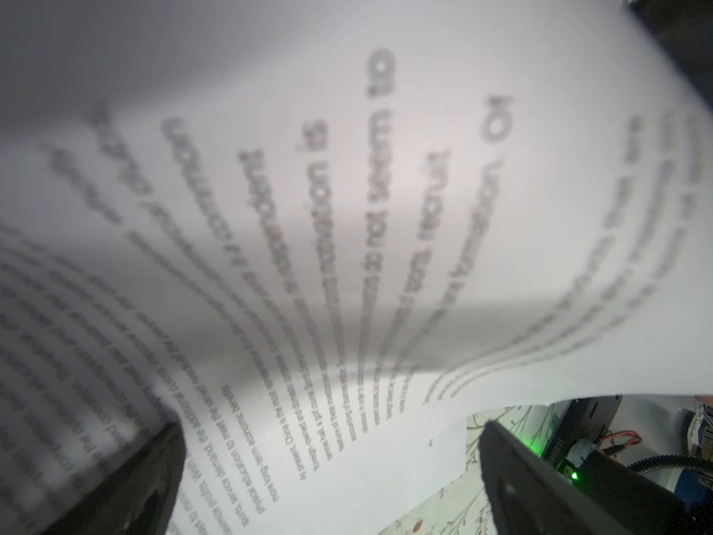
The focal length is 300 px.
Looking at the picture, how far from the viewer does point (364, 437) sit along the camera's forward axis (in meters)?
0.138

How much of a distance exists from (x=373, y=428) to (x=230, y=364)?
0.076 m

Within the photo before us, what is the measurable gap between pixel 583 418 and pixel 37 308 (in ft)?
1.151

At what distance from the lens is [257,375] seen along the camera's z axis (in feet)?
0.344

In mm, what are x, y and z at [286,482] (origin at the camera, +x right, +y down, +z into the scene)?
(-29, 80, 118)

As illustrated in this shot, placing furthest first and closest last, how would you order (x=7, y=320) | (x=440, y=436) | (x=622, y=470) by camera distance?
1. (x=622, y=470)
2. (x=440, y=436)
3. (x=7, y=320)

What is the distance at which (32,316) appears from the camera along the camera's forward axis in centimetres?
6.9

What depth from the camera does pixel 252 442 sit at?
0.106 metres

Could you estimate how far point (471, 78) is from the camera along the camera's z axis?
0.048 m

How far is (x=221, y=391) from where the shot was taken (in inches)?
3.85

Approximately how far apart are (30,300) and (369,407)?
120 mm

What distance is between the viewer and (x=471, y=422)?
18.8 cm

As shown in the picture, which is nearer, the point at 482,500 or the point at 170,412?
the point at 170,412

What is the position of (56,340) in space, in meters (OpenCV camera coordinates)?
(-0.079, 0.018, 0.072)

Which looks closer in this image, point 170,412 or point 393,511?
point 170,412

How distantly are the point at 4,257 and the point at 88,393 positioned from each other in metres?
0.038

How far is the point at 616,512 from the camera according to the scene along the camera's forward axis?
8.90 inches
